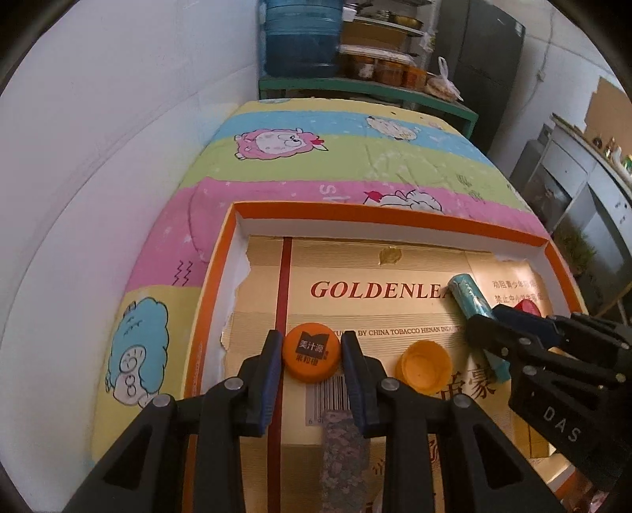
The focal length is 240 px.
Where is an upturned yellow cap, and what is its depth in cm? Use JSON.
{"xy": [425, 360], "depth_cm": 11.3}
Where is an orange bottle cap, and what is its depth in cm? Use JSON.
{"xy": [311, 352], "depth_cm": 11.3}
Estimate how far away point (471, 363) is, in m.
0.12
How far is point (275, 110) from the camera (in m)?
0.37
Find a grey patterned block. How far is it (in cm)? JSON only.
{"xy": [344, 454], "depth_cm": 9.0}
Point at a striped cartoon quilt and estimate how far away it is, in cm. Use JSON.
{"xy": [356, 158], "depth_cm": 26.0}
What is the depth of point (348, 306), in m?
0.14
